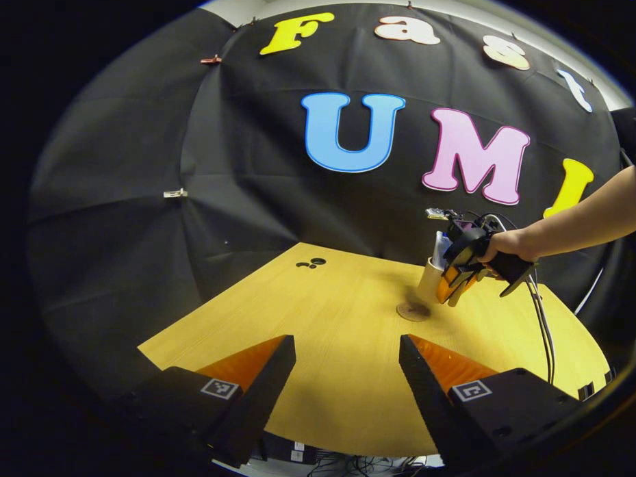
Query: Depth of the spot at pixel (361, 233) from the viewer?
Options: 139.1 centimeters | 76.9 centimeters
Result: 76.9 centimeters
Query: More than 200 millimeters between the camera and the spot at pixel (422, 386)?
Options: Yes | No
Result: No
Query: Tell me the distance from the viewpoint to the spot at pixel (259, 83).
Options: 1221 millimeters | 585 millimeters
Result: 585 millimeters
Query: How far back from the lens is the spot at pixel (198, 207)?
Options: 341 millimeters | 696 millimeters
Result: 696 millimeters
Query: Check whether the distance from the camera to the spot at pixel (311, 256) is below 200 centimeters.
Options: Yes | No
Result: Yes
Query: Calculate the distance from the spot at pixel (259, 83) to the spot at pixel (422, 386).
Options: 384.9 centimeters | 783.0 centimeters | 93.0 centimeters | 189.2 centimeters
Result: 93.0 centimeters
